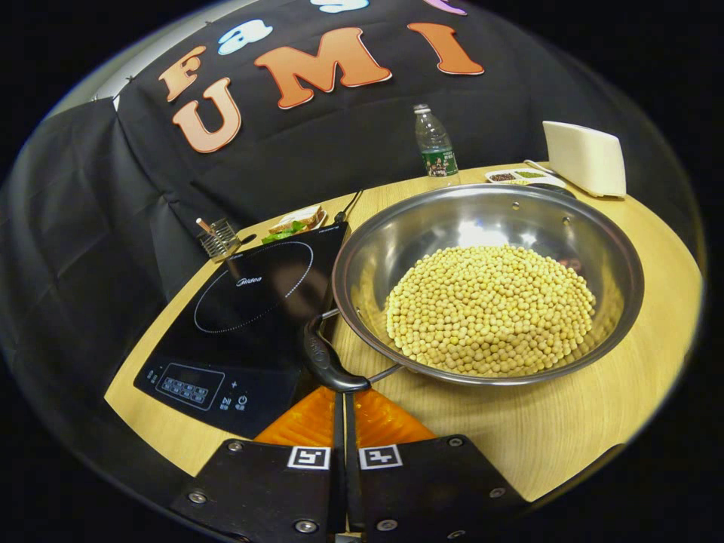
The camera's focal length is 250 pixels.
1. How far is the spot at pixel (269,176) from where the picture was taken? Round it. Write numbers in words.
Seventy centimetres.
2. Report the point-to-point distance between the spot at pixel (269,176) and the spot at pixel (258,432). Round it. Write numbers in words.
Seventy-eight centimetres.
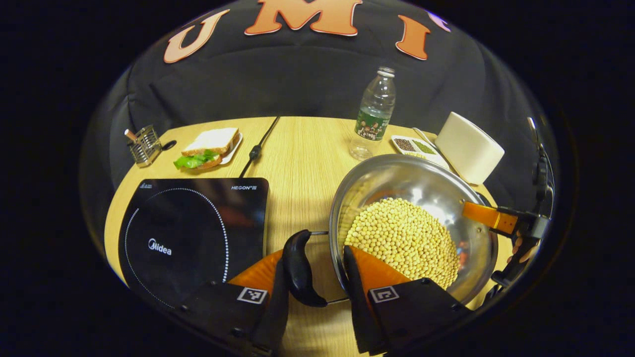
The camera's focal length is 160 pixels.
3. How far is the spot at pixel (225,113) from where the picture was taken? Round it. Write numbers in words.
Forty-five centimetres.
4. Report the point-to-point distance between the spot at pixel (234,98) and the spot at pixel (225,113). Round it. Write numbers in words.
Eight centimetres.
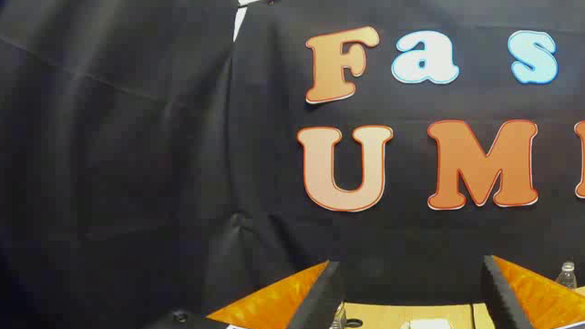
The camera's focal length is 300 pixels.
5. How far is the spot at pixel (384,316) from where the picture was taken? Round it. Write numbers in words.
Seventy-seven centimetres.
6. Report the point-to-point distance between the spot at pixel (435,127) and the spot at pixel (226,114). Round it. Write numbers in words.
Seventy-two centimetres.
